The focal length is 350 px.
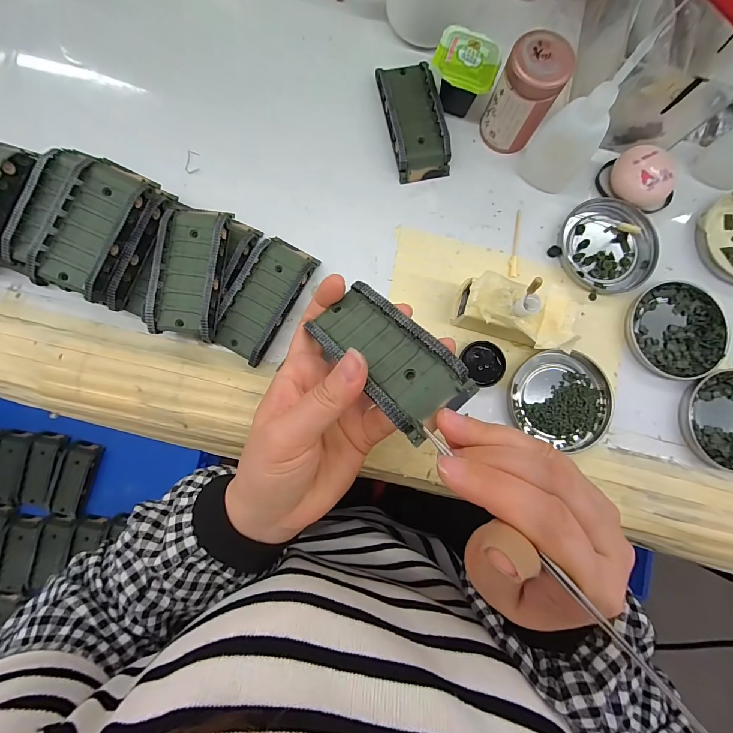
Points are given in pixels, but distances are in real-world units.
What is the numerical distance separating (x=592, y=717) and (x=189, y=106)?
19.74 inches

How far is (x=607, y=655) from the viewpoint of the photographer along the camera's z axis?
18.0cm

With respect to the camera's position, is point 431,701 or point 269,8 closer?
point 431,701

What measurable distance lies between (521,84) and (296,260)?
20.1 cm

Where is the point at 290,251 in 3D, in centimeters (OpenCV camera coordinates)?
(-5.9, -9.0, 27.7)

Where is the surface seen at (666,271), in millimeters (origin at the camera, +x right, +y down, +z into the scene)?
(254, -81, 299)

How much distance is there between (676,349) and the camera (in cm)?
28.7

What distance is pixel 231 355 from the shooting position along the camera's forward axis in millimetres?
274

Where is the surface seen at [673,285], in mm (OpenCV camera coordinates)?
(253, -66, 291)

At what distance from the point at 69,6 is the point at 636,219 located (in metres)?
0.530

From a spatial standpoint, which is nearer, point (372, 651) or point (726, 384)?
point (372, 651)

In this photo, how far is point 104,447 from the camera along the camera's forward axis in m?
0.498

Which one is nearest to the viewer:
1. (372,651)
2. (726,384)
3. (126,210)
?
(372,651)

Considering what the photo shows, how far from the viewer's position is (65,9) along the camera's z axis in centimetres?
31.5

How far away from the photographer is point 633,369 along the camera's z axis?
0.934 feet

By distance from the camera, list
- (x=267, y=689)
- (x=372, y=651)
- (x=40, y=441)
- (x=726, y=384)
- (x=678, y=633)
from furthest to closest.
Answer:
(x=678, y=633)
(x=40, y=441)
(x=726, y=384)
(x=372, y=651)
(x=267, y=689)

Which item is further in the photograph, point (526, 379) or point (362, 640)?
point (526, 379)

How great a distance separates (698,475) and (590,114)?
0.277 m

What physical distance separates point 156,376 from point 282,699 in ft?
0.699

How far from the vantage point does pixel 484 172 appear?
0.300 metres

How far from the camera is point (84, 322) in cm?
27.8

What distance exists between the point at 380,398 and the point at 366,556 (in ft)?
0.679

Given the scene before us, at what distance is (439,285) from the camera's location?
11.41 inches
